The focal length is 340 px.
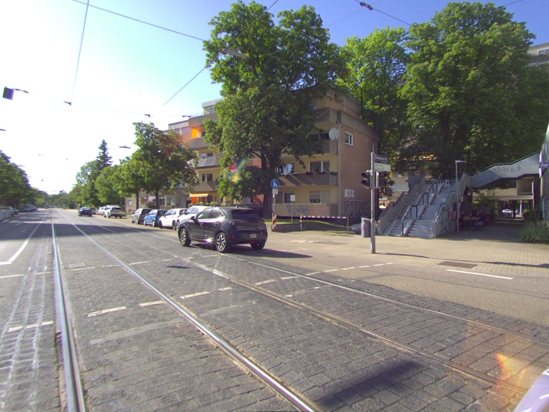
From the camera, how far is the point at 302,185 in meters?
33.3

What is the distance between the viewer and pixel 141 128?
36307 mm

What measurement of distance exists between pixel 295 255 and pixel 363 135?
26969mm

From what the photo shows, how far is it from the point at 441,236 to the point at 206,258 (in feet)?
43.5

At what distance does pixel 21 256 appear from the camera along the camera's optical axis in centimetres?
971

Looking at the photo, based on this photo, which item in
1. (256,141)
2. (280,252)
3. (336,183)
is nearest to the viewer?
(280,252)

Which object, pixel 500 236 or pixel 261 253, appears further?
pixel 500 236

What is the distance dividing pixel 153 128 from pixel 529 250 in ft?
114

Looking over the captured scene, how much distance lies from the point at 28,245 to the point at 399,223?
61.1 ft

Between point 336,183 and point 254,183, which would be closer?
point 254,183

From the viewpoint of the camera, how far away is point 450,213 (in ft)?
68.7

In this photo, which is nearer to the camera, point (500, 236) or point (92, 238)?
point (92, 238)

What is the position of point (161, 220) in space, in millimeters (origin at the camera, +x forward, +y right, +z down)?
(25932, -8553, 1054)

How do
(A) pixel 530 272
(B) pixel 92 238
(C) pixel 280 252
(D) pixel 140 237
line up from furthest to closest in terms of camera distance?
(D) pixel 140 237 > (B) pixel 92 238 > (C) pixel 280 252 > (A) pixel 530 272

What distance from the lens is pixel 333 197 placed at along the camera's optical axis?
103ft

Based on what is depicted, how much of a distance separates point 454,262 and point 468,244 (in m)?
5.23

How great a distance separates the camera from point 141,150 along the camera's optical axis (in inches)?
1425

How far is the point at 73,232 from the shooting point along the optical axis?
18.0 metres

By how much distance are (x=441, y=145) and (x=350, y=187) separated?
9749 mm

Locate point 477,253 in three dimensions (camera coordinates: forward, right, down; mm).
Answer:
(11861, 7140, 1587)

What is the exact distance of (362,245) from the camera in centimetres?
1357

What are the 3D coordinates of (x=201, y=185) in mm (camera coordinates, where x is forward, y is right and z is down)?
(43630, -9319, -2509)

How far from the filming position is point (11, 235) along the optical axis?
16.7 metres
